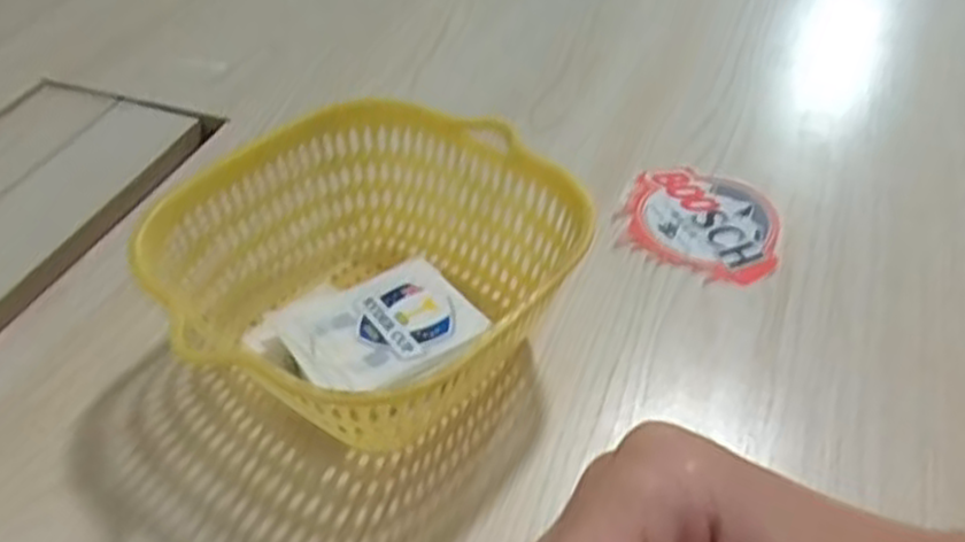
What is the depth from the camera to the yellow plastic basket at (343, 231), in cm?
38.8
